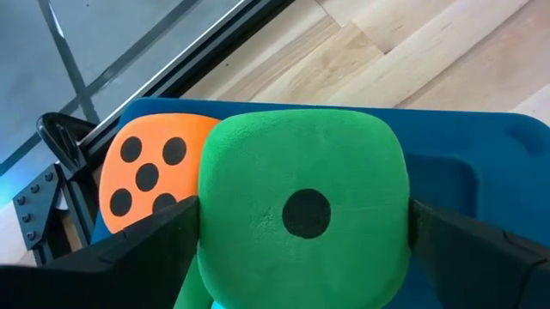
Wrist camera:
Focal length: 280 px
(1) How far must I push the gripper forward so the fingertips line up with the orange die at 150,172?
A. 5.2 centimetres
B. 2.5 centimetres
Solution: A. 5.2 centimetres
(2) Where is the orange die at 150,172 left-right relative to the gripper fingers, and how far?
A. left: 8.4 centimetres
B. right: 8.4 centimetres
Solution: A. left: 8.4 centimetres
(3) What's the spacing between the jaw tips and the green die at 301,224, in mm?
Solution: 15 millimetres
